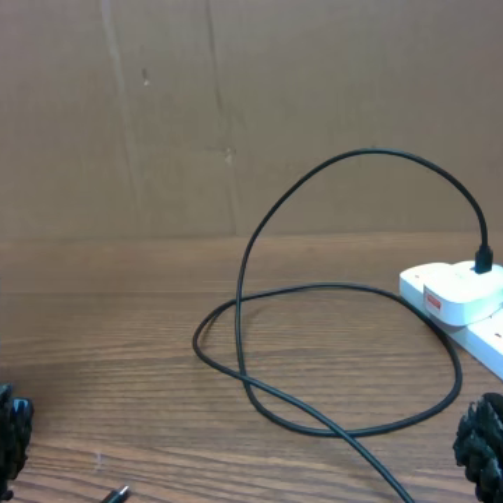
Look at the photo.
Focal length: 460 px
**Question:** Would a 100 mm forward shift leave the gripper's fingertips short of the white adapter at pixel (457, 295)? Return a boolean.
**Answer:** True

**Question:** Answer right or left: which side of the gripper is the white adapter at pixel (457, 295) on in the image?
**Answer:** right

